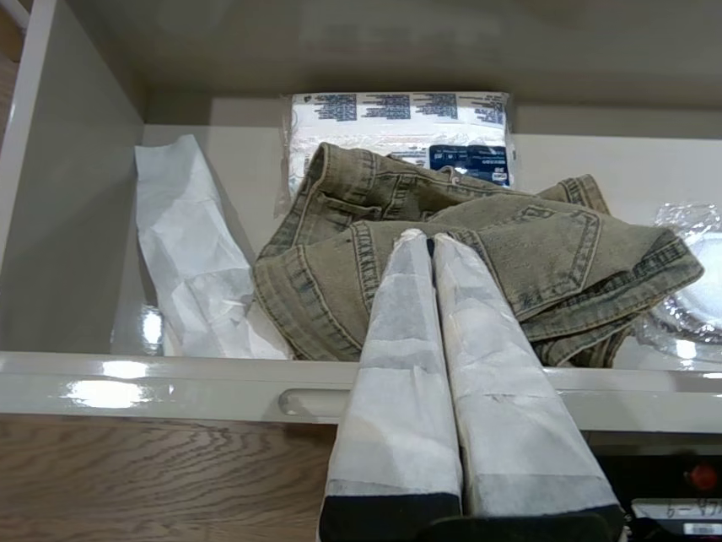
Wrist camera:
Operator: which is deeper the spot at column 69, row 36 or the spot at column 208, row 149
Robot: The spot at column 208, row 149.
Operator: What's the range from the camera to the spot at column 323, row 410? I need it in centimetres. Roughly is fine. Write numbers in words.
Robot: Twenty-five centimetres.
Operator: Please tell me the depth of the spot at column 91, row 444 as seen from the camera. I need it in centimetres. Roughly is fine. Write numbers in words.
Robot: Eighty-five centimetres.
Operator: the depth at the spot at column 270, row 412? I need it in centimetres. Roughly is fine. Write numbers in words.
Robot: Twenty-five centimetres.
Operator: So how far away from us is the spot at column 312, row 258 in this picture? I need it in centimetres. Roughly is fine. Write numbers in words.
Robot: Thirty-seven centimetres.
Operator: Under 30 centimetres from the camera, the spot at column 394, row 149? True or false?
Robot: False.
